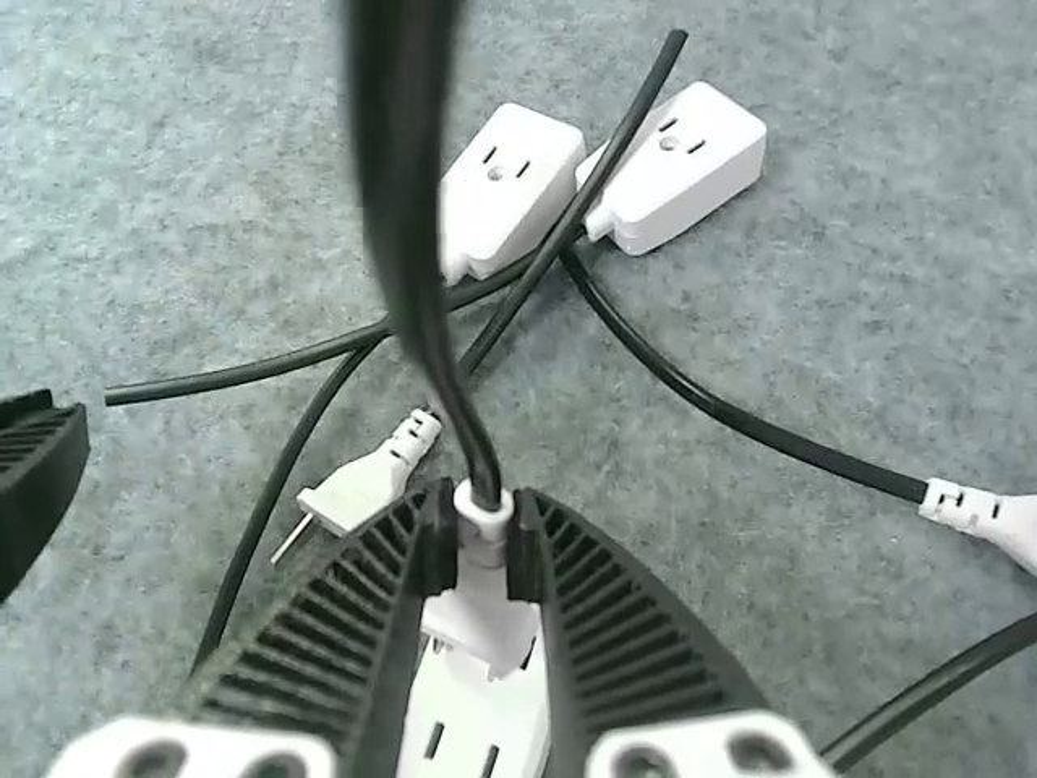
How broad is the white plug at pixel (x=697, y=149)?
=> 3.5 centimetres
Need the white plug at pixel (x=697, y=149)'s length.
=> 6.2 centimetres
Give me the range from the camera to the white plug at pixel (x=697, y=149).
=> 23.3 centimetres
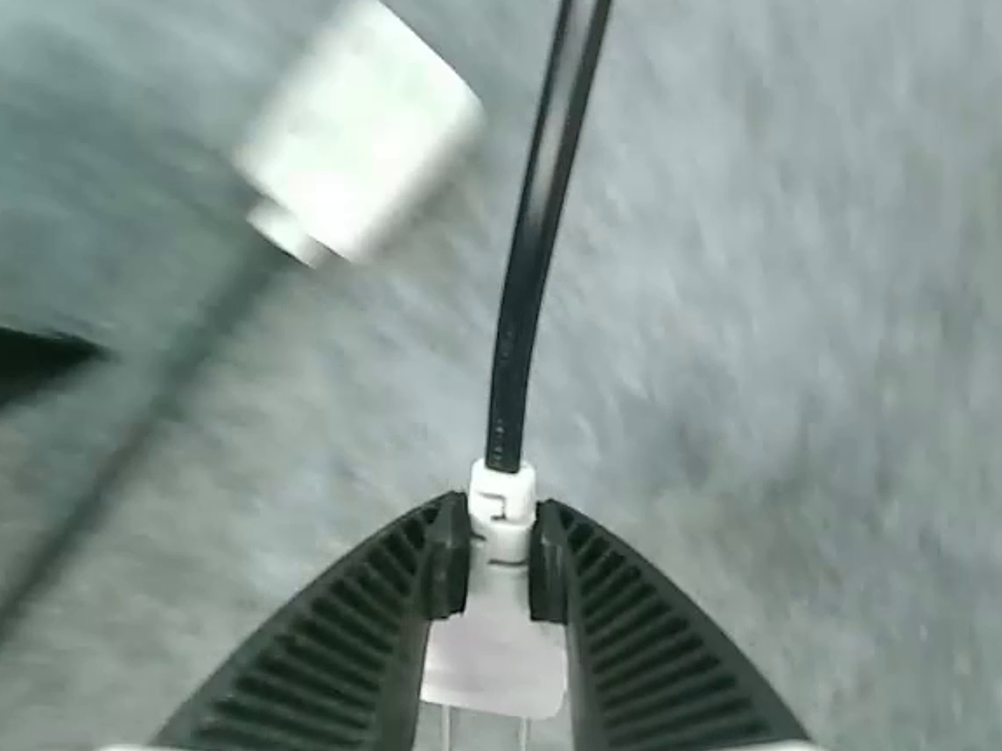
How broad is the white rectangular plastic block at pixel (x=374, y=116)?
=> 4.5 centimetres
Need the white rectangular plastic block at pixel (x=374, y=116)'s length.
=> 6.4 centimetres
Give me the range from the camera to the white rectangular plastic block at pixel (x=374, y=116).
=> 20.3 centimetres
